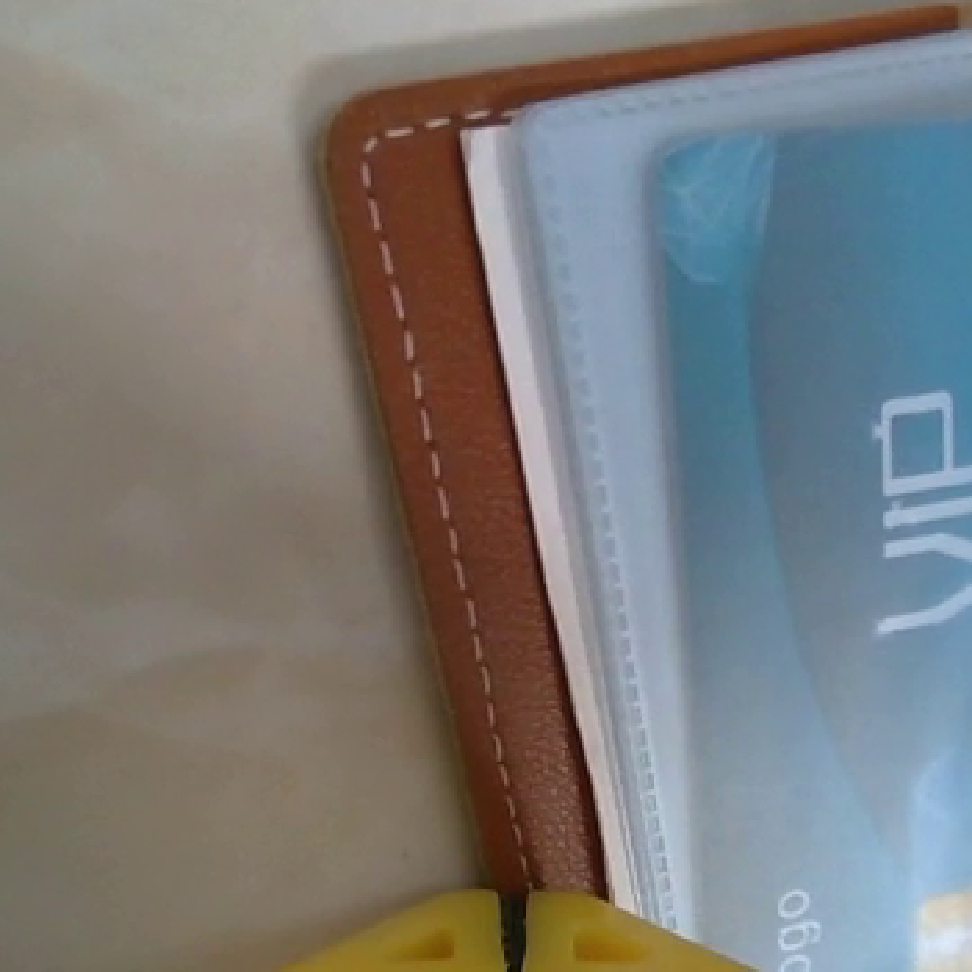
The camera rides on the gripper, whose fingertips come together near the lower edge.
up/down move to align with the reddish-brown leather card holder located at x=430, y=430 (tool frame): up 44 millimetres
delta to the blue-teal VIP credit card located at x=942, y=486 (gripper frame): right 35 millimetres, up 37 millimetres, forward 15 millimetres
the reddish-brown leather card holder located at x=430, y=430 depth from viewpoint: 80 millimetres
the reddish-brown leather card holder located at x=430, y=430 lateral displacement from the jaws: left 7 millimetres
